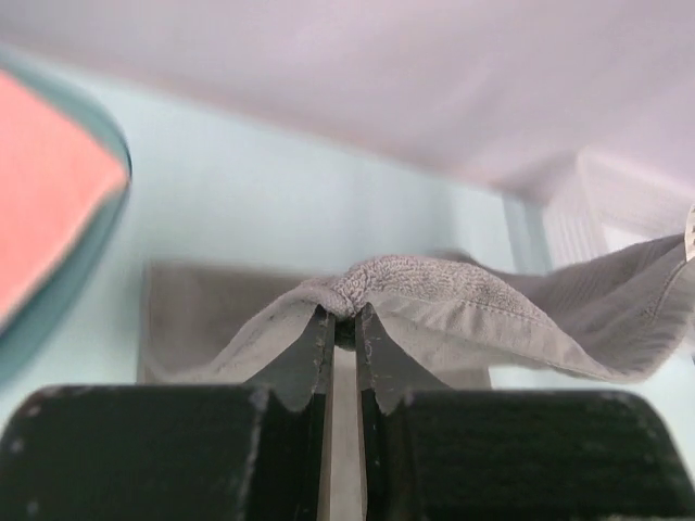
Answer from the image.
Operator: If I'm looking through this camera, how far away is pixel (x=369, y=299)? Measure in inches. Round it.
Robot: 6
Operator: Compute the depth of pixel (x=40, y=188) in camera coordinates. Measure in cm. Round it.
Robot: 28
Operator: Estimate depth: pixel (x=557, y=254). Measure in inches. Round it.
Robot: 23
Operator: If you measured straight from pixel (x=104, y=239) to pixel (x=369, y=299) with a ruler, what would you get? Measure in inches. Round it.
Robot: 11
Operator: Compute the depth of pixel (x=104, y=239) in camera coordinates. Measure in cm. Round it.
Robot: 33
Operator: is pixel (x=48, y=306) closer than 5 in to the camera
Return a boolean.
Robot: False
